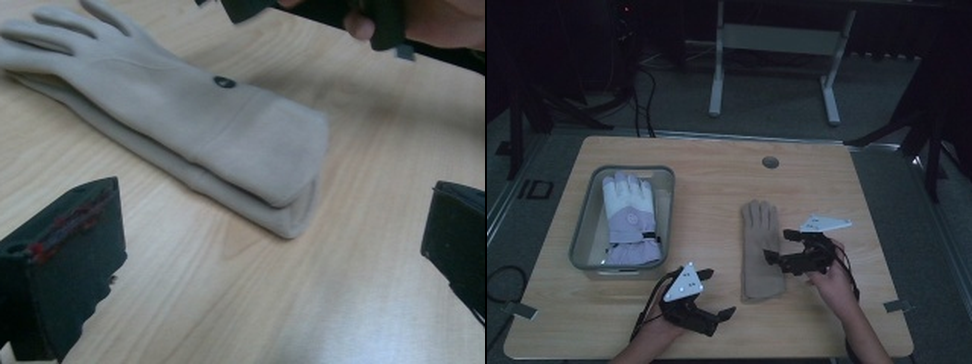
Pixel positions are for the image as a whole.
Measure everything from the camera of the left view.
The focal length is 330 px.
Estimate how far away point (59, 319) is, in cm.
6.8
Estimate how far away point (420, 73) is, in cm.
34.5
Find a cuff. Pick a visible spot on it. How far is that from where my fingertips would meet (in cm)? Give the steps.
Where the fingertips would meet: pixel (270, 204), depth ≈ 11.4 cm
Cuff: pixel (278, 188), depth ≈ 16.5 cm
Ahead = object depth - fingertip depth = 16.5 - 11.4 = 5.1 cm
Right of the fingertips ≈ 0.8 cm
Down from the fingertips ≈ -0.4 cm
Total distance = sqrt(ahead^2 + right^2 + down^2) = sqrt(5.1^2 + 0.8^2 + (-0.4)^2) = 5.2 cm
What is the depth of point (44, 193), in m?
0.167
